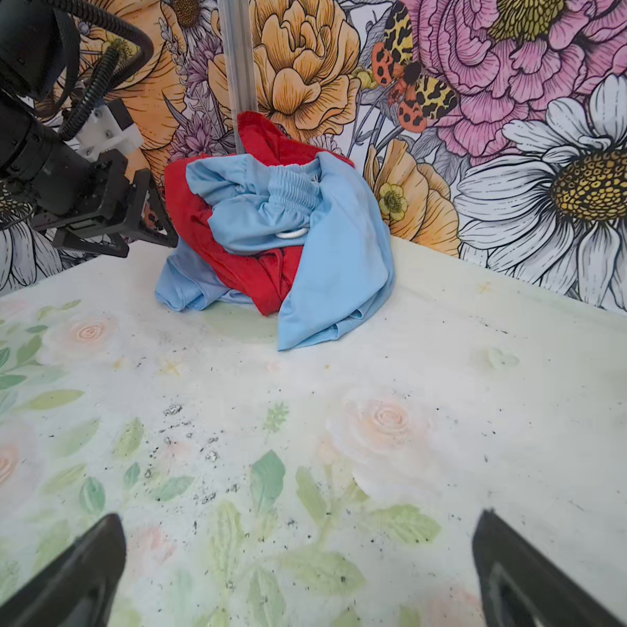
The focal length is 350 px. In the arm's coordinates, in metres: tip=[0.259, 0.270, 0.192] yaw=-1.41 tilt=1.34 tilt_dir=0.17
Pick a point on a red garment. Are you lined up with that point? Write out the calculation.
Red garment: pixel (260, 275)
Where the gripper would land, going straight down: below the image
Gap right in the image ≈ -0.047 m
Gap up in the image ≈ 0.337 m
Image right, in the arm's axes = (cos(yaw), sin(yaw)) = (cos(-1.41), sin(-1.41)) = (0.160, -0.987)
Image up, in the arm's axes = (-sin(yaw), cos(yaw)) = (0.987, 0.160)
Move = gap right × image right + gap up × image up = -0.047 × (0.160, -0.987) + 0.337 × (0.987, 0.160) = (0.325, 0.100) m
Target = tip + move = (0.259, 0.270) + (0.325, 0.100) = (0.584, 0.370) m
Distance to move = √(0.325² + 0.100²) = 0.340 m
Lined up (within 0.02 m)? 0.340 ≥ 0.02, so no
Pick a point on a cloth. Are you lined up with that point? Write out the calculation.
Cloth: pixel (320, 194)
Where the gripper would land, going straight down: below the image
Gap right in the image ≈ 0.032 m
Gap up in the image ≈ 0.427 m
Image right, in the arm's axes = (cos(yaw), sin(yaw)) = (cos(-1.41), sin(-1.41)) = (0.160, -0.987)
Image up, in the arm's axes = (-sin(yaw), cos(yaw)) = (0.987, 0.160)
Move = gap right × image right + gap up × image up = 0.032 × (0.160, -0.987) + 0.427 × (0.987, 0.160) = (0.427, 0.037) m
Target = tip + move = (0.259, 0.270) + (0.427, 0.037) = (0.686, 0.307) m
Distance to move = √(0.427² + 0.037²) = 0.429 m
Lined up (within 0.02 m)? 0.429 ≥ 0.02, so no
